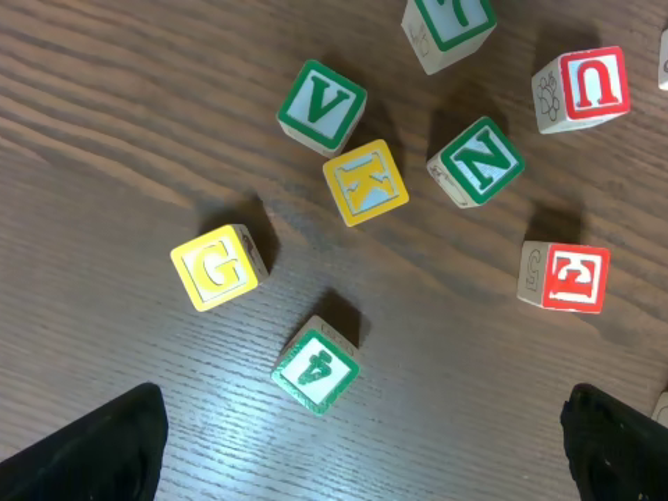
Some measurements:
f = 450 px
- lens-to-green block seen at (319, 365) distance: 202 mm.
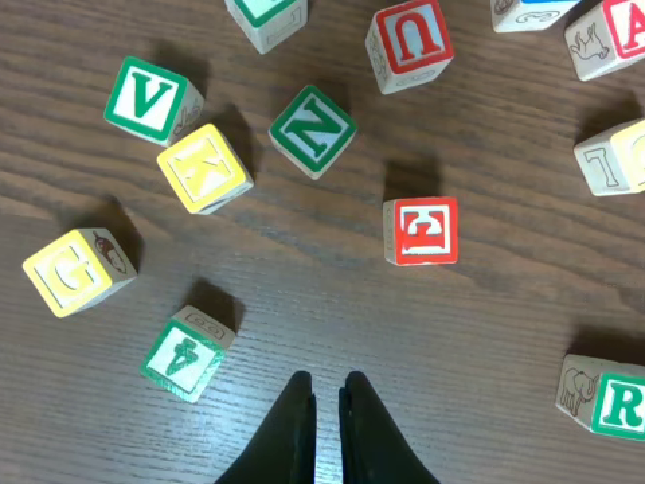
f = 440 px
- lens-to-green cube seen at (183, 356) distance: 197 mm.
